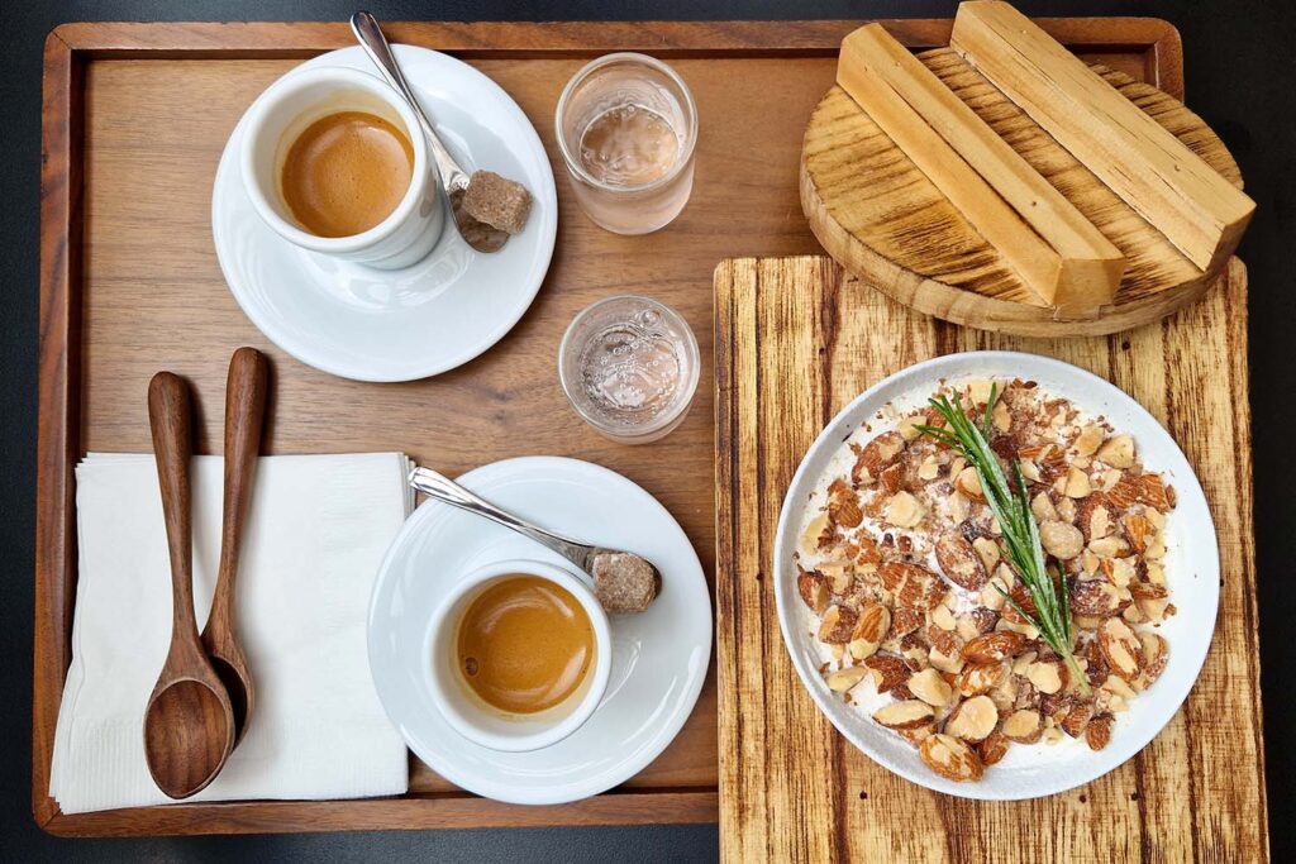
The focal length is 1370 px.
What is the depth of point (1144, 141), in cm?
47.2
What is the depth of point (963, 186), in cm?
47.1
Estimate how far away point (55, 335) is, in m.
0.529
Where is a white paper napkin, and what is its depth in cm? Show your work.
Position in the image: (275, 628)
Edges: (60, 803), (405, 459)
Span in the image = sqrt((405 - 60)^2 + (803 - 459)^2) = 487 px
True span: about 18.5 cm
Distance from the camera = focal length * true span / span in the image = 1370 * 18.5 / 487 = 52.0 cm
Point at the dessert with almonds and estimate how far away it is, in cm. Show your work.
Position in the image: (971, 587)
Edges: (967, 777), (1014, 381)
Span in the image = sqrt((1014 - 967)^2 + (777 - 381)^2) = 399 px
True span: about 13.8 cm
Distance from the camera = focal length * true span / span in the image = 1370 * 13.8 / 399 = 47.4 cm
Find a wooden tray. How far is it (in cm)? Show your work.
Position in the image: (461, 415)
Edges: (41, 438), (1176, 42)
Span in the image = sqrt((1176 - 41)^2 + (438 - 42)^2) = 1202 px
True span: about 46.3 cm
Distance from the camera = focal length * true span / span in the image = 1370 * 46.3 / 1202 = 52.8 cm
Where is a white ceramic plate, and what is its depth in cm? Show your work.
Position in the image: (1178, 577)
Edges: (867, 390), (1147, 740)
Span in the image = sqrt((1147 - 867)^2 + (740 - 390)^2) = 448 px
True span: about 15.3 cm
Distance from the camera = focal length * true span / span in the image = 1370 * 15.3 / 448 = 46.8 cm
